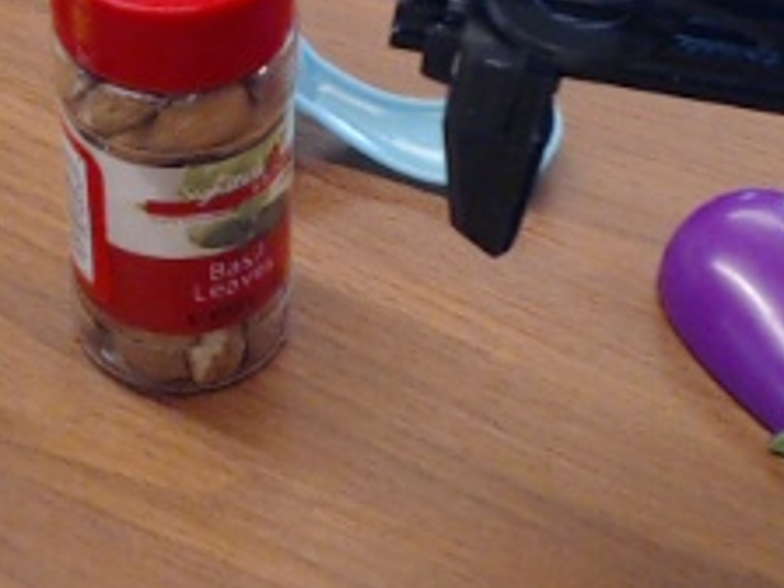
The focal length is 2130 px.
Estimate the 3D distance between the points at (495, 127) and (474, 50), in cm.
1.6
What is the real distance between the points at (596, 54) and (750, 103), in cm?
2.5
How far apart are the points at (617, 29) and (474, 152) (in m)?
0.029
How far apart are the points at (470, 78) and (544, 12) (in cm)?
1.7
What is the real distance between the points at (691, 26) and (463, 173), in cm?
4.2
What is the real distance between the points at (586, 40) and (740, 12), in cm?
2.7
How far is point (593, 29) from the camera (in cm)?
32.2
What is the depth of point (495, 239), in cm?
35.1
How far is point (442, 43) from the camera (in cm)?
32.8
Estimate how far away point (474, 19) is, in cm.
31.7
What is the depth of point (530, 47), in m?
0.319
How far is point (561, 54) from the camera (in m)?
0.325
